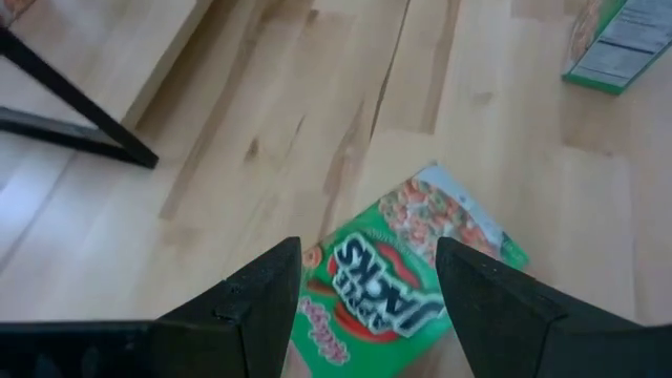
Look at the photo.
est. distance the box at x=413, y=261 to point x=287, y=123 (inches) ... 5.9
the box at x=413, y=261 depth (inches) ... 6.7
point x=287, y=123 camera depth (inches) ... 10.4
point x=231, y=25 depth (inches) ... 12.4
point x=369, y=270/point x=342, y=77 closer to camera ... point x=369, y=270
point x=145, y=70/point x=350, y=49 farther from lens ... point x=350, y=49
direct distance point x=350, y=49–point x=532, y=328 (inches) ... 10.8
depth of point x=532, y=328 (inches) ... 2.4
